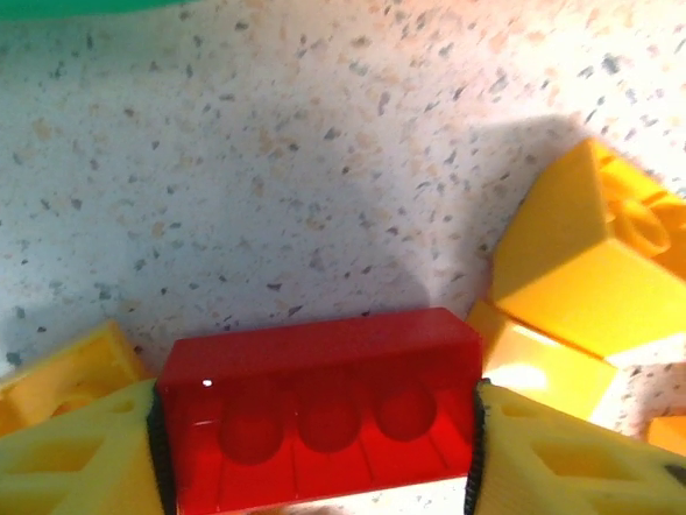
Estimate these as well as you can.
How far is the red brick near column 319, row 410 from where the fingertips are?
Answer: 0.9 cm
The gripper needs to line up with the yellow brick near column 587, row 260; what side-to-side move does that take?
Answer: Right by 5.0 cm
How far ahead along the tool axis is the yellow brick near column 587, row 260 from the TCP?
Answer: 0.7 cm
